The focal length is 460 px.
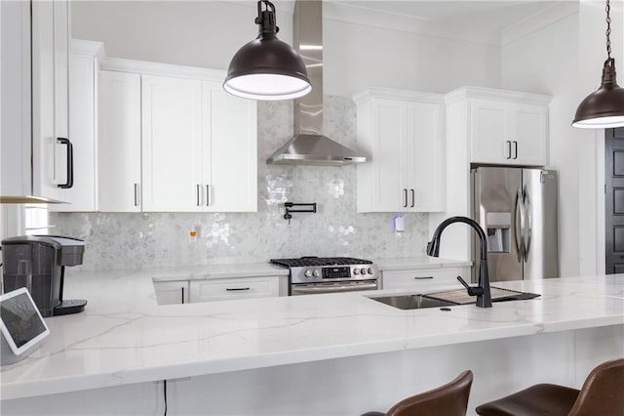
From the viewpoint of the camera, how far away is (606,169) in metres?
4.08

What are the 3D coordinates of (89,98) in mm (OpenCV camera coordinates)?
(-1532, -754, 3158)

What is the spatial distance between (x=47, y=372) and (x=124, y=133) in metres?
2.58

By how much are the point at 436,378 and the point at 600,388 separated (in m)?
0.58

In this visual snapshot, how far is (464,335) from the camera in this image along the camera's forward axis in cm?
148

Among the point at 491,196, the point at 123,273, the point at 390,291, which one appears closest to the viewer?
the point at 390,291

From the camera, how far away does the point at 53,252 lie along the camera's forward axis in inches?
67.4

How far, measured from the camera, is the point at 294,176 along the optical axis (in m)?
4.27

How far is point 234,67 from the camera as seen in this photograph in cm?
205

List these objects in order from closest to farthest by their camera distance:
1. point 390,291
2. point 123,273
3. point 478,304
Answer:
point 478,304 → point 390,291 → point 123,273

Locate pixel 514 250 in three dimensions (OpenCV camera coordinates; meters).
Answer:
(1.81, 0.38, 4.11)

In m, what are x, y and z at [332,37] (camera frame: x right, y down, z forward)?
(0.20, -1.65, 4.45)

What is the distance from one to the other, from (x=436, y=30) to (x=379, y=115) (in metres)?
1.37

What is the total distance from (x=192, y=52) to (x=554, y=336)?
11.4 feet

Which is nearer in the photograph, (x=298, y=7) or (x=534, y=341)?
(x=534, y=341)

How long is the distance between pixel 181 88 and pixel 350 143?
5.52ft

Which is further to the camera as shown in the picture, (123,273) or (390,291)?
(123,273)

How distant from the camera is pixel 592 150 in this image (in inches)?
162

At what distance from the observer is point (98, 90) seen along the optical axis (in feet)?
10.9

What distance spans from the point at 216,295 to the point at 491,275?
2395 mm

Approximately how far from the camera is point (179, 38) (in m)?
3.96

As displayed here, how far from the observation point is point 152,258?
3.83 m

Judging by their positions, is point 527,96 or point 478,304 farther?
point 527,96
